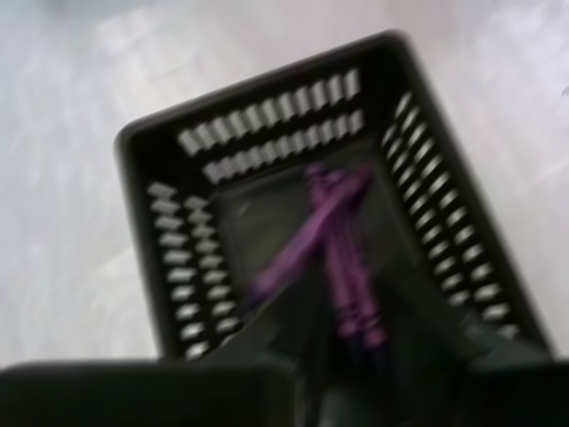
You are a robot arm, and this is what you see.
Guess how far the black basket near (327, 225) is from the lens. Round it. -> 17 cm
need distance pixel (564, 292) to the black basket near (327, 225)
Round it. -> 11 cm
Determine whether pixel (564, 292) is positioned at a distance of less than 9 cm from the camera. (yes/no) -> No
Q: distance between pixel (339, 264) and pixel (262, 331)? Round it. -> 10 cm
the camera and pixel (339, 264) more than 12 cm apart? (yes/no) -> Yes
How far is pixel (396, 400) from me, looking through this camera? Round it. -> 15 cm
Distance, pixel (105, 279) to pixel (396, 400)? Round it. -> 14 cm
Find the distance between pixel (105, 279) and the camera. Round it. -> 19 cm
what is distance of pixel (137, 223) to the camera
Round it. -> 13 cm
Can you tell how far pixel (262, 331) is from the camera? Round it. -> 7 cm
